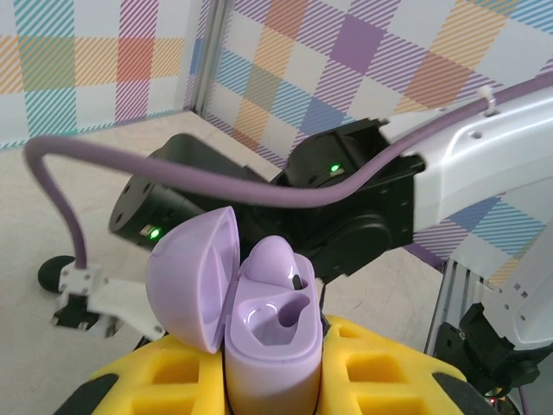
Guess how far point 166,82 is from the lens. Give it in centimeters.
Around 80.6 centimeters.
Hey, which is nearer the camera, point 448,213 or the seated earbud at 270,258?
The seated earbud at 270,258 is closest.
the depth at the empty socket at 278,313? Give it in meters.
The depth is 0.079 meters.
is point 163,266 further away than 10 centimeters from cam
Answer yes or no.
no
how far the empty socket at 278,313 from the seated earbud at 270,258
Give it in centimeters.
Somewhere around 1.4 centimeters.
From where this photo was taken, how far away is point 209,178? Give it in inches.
Roughly 4.6 inches.
